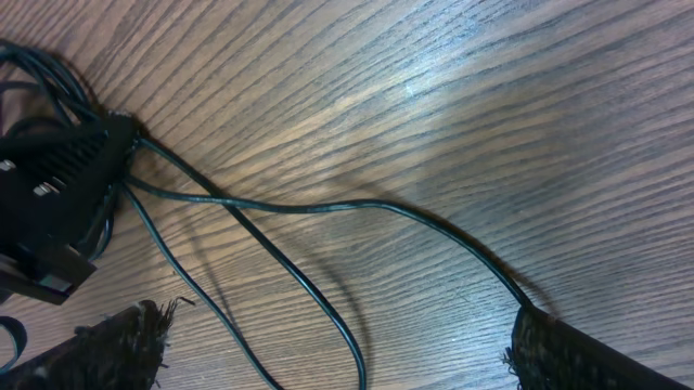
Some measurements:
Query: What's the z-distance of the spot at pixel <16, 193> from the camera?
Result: 16.6cm
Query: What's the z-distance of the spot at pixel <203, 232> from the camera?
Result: 22.9cm
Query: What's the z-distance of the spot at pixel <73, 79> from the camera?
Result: 22.6cm
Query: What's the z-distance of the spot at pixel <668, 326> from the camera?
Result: 15.4cm
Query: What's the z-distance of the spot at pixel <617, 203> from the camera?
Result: 14.8cm
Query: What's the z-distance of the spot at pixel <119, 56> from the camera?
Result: 21.2cm
